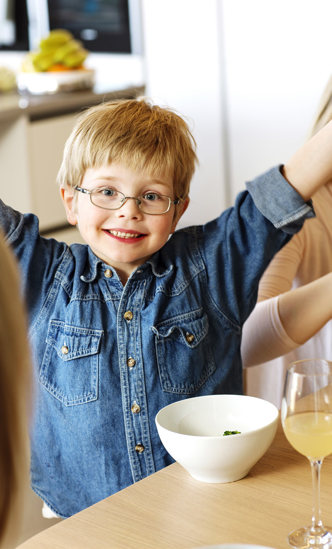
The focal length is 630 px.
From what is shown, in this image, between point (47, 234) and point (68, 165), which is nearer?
point (68, 165)

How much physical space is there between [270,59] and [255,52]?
0.08 m

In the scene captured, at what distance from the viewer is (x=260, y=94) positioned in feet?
10.1

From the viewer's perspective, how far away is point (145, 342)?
40.3 inches

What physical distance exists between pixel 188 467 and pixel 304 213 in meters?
0.46

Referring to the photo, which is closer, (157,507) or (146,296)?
(157,507)

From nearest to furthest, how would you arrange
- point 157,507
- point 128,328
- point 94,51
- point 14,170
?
point 157,507 < point 128,328 < point 14,170 < point 94,51

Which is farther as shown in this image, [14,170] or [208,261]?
[14,170]

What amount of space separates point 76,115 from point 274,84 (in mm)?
2000

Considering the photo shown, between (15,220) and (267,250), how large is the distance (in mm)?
428

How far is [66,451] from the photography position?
1038 mm

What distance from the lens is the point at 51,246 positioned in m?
1.09

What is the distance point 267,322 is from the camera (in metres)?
1.21

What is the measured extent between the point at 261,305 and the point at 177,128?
1.23 feet

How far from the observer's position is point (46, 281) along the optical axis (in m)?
1.06

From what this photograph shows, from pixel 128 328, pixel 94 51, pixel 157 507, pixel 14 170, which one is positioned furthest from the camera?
pixel 94 51

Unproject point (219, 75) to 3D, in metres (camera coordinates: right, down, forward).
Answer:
(0.27, -1.00, 3.19)

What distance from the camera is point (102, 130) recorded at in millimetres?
1043

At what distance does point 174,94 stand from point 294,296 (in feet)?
7.98

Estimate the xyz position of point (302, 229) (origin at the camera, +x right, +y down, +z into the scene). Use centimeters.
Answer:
(32, -10, 147)

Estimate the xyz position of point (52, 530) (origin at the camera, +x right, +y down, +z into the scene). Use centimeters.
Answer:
(-13, 29, 71)

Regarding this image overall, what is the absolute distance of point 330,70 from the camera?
9.09 ft

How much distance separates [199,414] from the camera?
0.87 m
